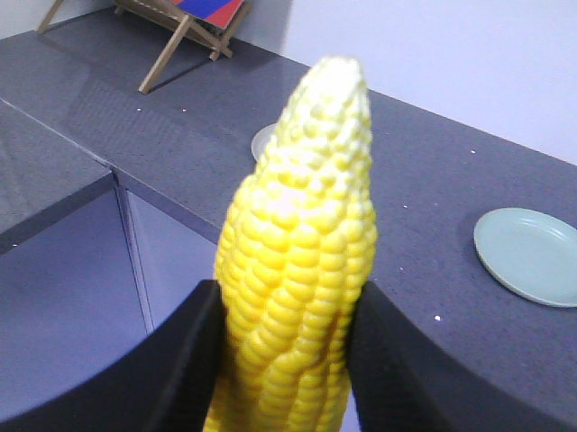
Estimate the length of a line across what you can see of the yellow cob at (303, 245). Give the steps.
Real size: about 4.2 cm
Edges: (219, 240), (374, 251)
Apparent size = sqrt((374 - 219)^2 + (251 - 240)^2) = 155 px
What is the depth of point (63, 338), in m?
0.949
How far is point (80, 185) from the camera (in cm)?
78.0
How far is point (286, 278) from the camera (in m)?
0.099
